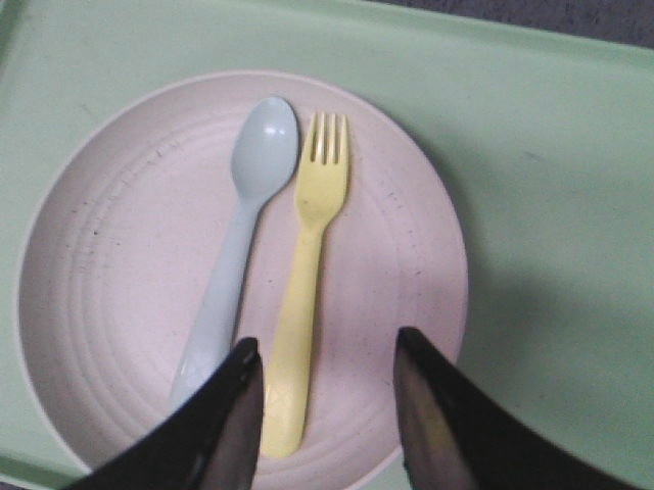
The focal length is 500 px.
Query: Is the spot at pixel 158,92 out past 50 centimeters from the camera?
1) Yes 2) No
Result: 2) No
Query: In this photo, does the spot at pixel 292,354 lie less than 10 centimeters from the point the shot was taken from?
1) Yes 2) No
Result: 2) No
Query: the depth at the spot at pixel 298,96?
1) 25.3 centimeters 2) 44.4 centimeters 3) 8.2 centimeters 4) 14.4 centimeters
Result: 1) 25.3 centimeters
Query: From the camera, how far is the spot at pixel 495,94?
1) 15.8 centimeters 2) 25.9 centimeters 3) 70.1 centimeters 4) 42.6 centimeters
Result: 2) 25.9 centimeters
Query: what depth is the spot at pixel 449,137 at
1) 25.6 centimeters 2) 53.9 centimeters
Result: 1) 25.6 centimeters
Query: Quick sanity check: the spot at pixel 123,393 more than 13 centimeters out from the camera?
1) Yes 2) No
Result: 1) Yes
Query: Judge whether the spot at pixel 37,393 lies more than 33 centimeters away from the camera.
1) No 2) Yes
Result: 1) No
